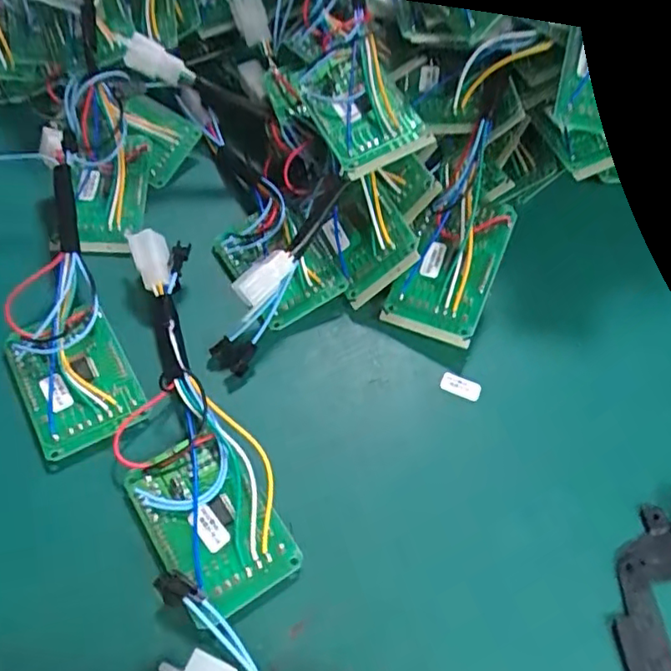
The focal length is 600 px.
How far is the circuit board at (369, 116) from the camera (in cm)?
31.4
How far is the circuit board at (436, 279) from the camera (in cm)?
31.3
